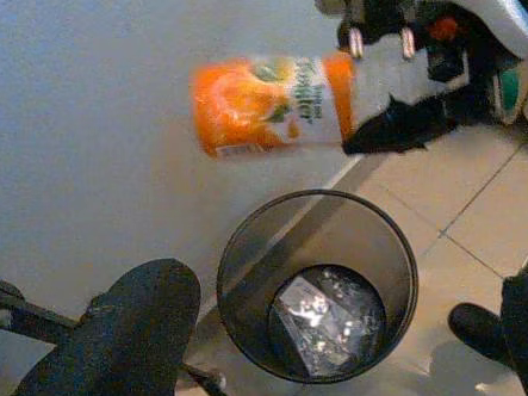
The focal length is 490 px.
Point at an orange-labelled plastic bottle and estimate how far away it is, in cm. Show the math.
Pixel: (278, 104)
Opposite edges: (191, 112), (354, 94)
Size in pixels = √((354 - 191)² + (112 - 94)²) = 164 px
Real size ≈ 9.1 cm
Distance from the camera = focal length · real size / size in pixels = 490 · 9.1 / 164 = 27.2 cm
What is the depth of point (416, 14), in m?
0.18
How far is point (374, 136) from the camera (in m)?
0.25
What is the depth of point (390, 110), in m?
0.23
